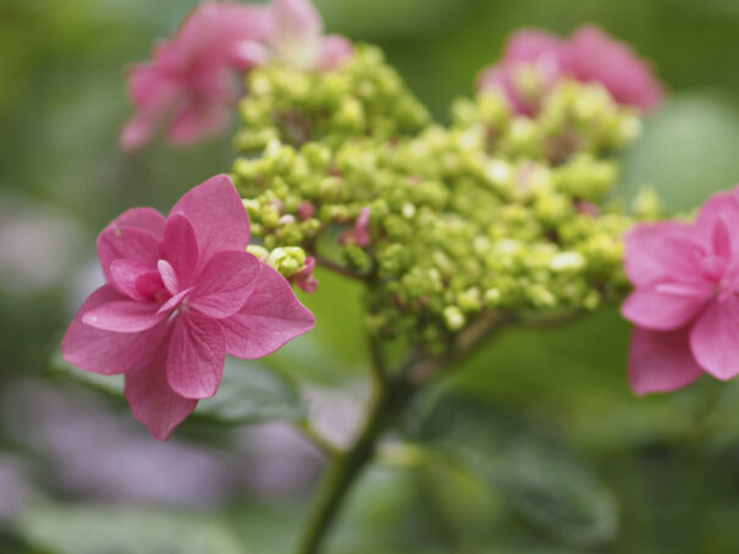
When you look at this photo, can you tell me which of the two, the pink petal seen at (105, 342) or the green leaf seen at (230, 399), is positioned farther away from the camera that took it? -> green leaf
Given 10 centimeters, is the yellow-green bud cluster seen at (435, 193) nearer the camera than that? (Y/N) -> N.
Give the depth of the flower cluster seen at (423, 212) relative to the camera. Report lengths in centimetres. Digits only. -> 23.1
